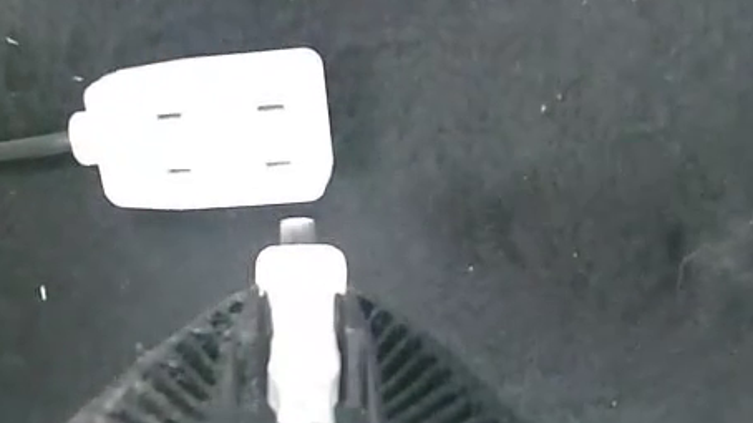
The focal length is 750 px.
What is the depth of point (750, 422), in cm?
20.0
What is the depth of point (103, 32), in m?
0.165
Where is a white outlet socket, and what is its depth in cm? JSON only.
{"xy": [209, 130], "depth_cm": 15.7}
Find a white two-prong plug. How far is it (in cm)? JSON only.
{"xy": [301, 365], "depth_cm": 12.2}
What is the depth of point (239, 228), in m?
0.181
